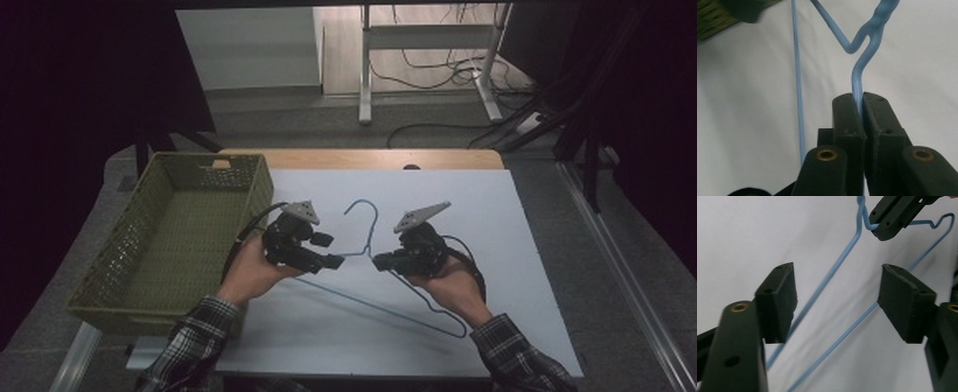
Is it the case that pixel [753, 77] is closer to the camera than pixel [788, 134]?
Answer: no
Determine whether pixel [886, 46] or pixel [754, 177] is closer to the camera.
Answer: pixel [754, 177]
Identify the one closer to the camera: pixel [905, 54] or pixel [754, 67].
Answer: pixel [905, 54]
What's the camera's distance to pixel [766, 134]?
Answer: 24.2 centimeters
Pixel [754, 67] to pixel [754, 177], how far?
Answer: 12.4 centimeters
